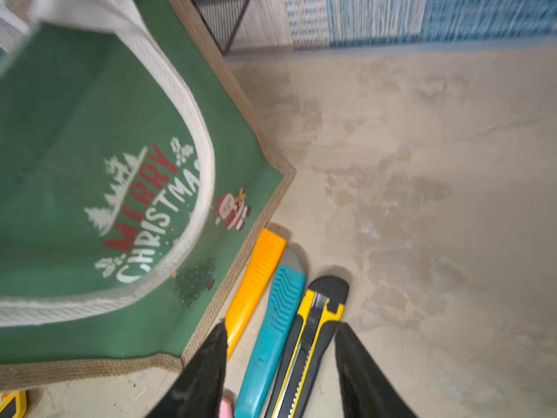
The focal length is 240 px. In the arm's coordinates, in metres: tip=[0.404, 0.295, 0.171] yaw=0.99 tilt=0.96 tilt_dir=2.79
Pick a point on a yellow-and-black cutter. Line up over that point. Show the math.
Yellow-and-black cutter: at (323, 302)
Spot straight below the gripper: (332, 337)
Offset right in the picture ~ -0.004 m
Offset up in the picture ~ 0.027 m
Picture right, in the arm's axes = (cos(yaw), sin(yaw)) = (cos(0.99), sin(0.99)) = (0.549, 0.836)
Picture up, in the arm's axes = (-sin(yaw), cos(yaw)) = (-0.836, 0.549)
Move = offset right * picture right + offset up * picture up = -0.004 * (0.549, 0.836) + 0.027 * (-0.836, 0.549) = (-0.025, 0.011) m
Goal = tip + move = (0.404, 0.295) + (-0.025, 0.011) = (0.379, 0.306) m
Length of the move = sqrt((-0.025)**2 + 0.011**2) = 0.027 m
Lined up already (within 0.02 m)? 0.027 >= 0.02, so no
